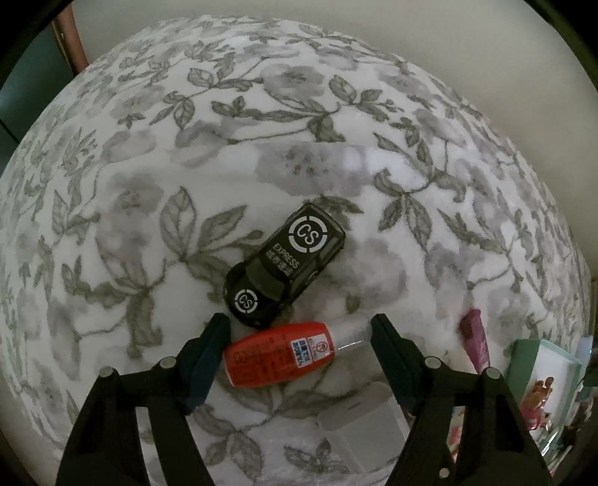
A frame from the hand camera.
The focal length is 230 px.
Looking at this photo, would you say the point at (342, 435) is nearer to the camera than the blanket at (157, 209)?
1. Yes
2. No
1.
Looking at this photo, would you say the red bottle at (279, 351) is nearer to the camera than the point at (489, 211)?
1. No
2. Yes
2.
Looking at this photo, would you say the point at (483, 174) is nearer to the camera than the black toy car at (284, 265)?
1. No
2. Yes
1.
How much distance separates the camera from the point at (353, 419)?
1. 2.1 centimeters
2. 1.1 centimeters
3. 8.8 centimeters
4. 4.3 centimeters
3.
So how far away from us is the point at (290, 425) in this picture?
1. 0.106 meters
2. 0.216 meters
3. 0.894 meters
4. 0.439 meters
1.
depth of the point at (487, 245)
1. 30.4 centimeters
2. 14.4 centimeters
2.
